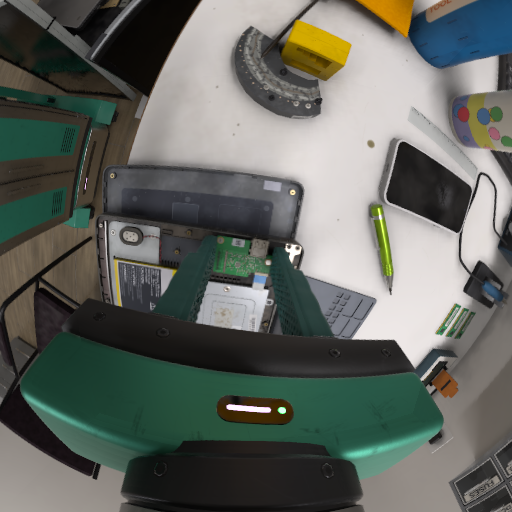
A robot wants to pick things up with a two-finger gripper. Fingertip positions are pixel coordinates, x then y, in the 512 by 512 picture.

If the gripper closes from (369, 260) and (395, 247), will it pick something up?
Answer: Yes

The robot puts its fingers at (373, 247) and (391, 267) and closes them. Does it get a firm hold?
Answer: No

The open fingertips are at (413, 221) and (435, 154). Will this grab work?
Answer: Yes

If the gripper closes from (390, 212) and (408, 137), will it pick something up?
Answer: No

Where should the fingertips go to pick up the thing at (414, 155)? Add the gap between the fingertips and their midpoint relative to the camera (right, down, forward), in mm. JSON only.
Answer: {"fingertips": [[421, 225], [440, 158]], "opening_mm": 90, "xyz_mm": [214, -78, 217]}

